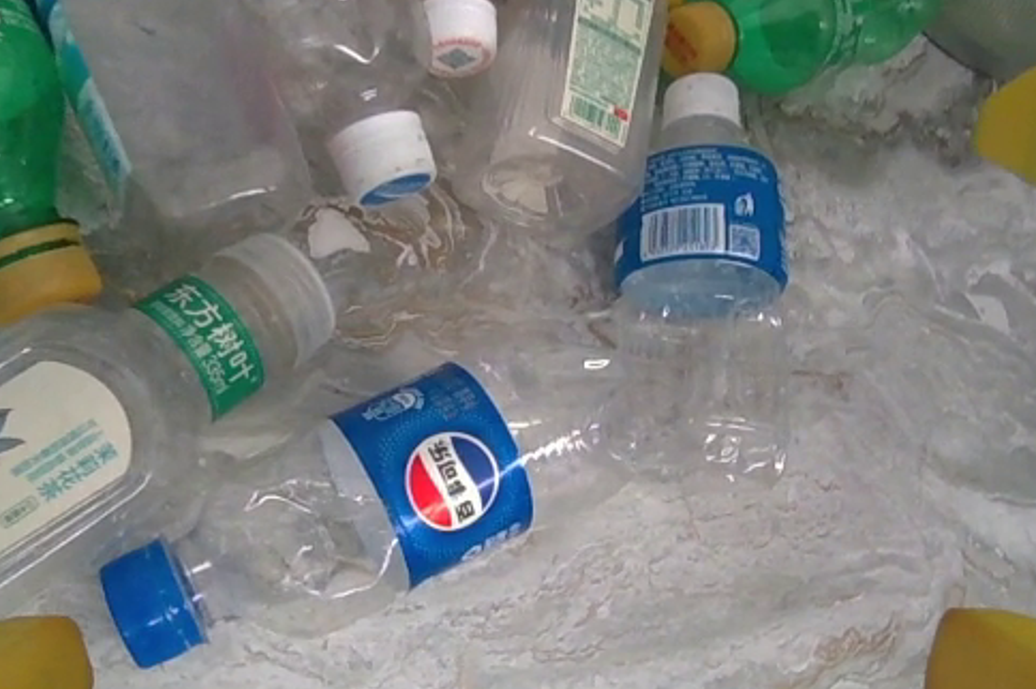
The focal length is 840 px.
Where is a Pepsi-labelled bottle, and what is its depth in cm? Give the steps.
Location: (435, 471)
Edges: (118, 627), (610, 391)
Size in pixels = √((610 − 118)² + (627 − 391)²) = 546 px
Physical size ≈ 14.7 cm
Distance = focal length × physical size ÷ size in pixels = 840 × 14.7 ÷ 546 = 22.6 cm
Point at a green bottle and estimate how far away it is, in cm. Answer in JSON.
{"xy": [793, 13], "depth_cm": 35.3}
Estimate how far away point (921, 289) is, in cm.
43.0
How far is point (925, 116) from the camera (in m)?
0.470
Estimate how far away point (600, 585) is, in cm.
30.5
